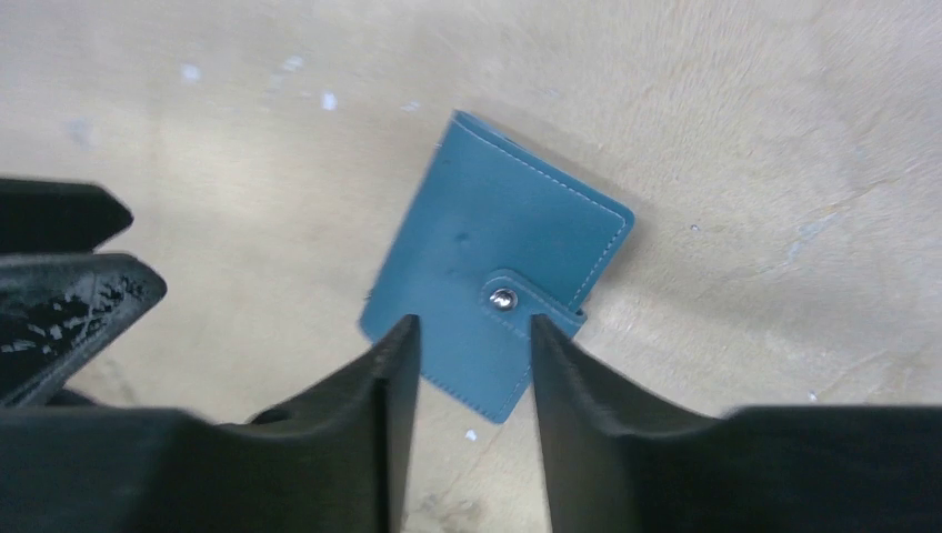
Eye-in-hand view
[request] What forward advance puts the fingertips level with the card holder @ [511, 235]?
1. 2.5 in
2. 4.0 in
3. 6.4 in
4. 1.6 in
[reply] 4
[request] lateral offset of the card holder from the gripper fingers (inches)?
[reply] Right 0.5 in
